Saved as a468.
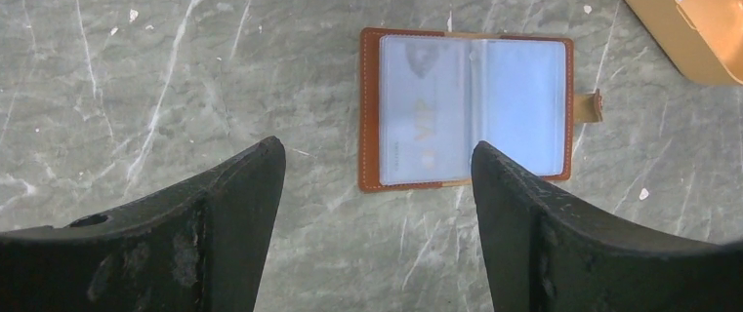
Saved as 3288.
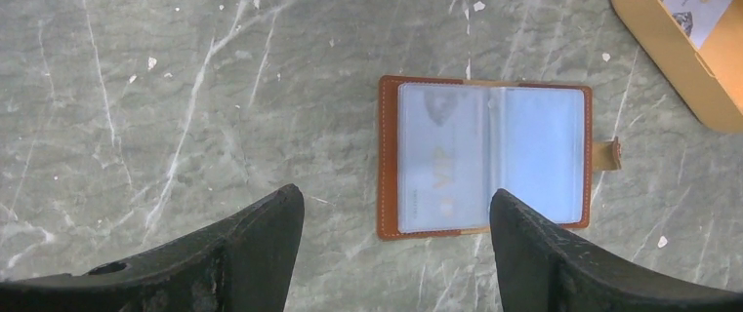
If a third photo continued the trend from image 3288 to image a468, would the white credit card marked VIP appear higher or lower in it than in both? Higher
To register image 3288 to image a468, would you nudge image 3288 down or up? Up
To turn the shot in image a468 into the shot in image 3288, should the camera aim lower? No
